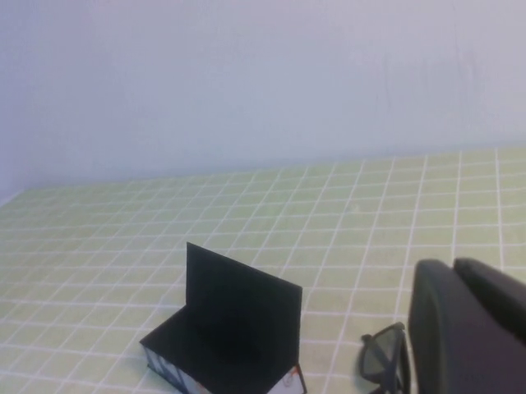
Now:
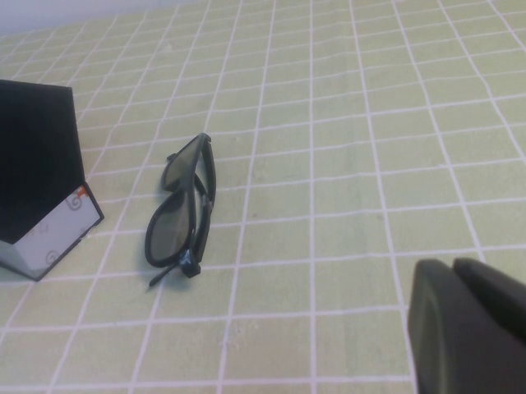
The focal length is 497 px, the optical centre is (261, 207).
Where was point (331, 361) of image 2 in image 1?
out of view
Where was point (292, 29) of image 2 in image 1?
[479, 205]
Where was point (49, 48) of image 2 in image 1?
[251, 194]
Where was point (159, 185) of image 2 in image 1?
[355, 367]
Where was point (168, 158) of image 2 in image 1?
[363, 339]
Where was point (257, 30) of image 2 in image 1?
[443, 201]
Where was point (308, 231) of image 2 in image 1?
out of view
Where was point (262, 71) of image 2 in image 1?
[450, 249]
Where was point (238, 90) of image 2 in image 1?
hidden
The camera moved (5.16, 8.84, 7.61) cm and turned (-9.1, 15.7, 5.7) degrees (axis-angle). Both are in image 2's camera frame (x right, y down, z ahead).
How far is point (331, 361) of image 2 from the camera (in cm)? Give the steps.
Match in image 1: out of view, so can't triangulate
Depth ≈ 26.8 cm
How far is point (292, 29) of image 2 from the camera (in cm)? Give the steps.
Match in image 1: (479, 205)
Lens distortion: small
With the camera's turn undone = (479, 205) rotated by (9.1, -15.7, -5.7) degrees = (328, 114)
Disparity in y = 114 - 29 = 85 px
Pixels from centre = 114 - 207 = -93 px
Depth = (focal length * move down - pixels from centre * move ahead) / disparity = (497 * 8.84 - (-93) * 7.61) / 85 = (4393.48 - (-707.73)) / 85 = 5101.21 / 85 = 60.0 cm
